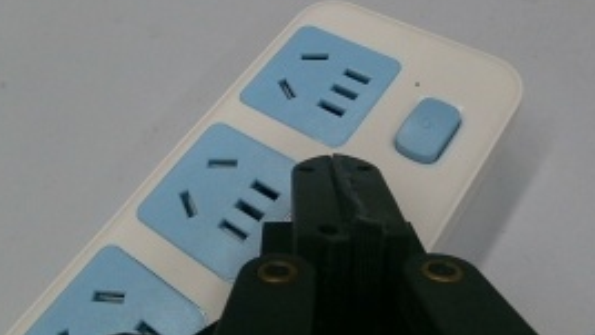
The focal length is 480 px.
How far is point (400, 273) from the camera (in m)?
0.075
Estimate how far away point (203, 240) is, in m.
0.114
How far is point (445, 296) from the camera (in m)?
0.068
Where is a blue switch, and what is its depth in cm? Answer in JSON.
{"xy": [427, 129], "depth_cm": 12.1}
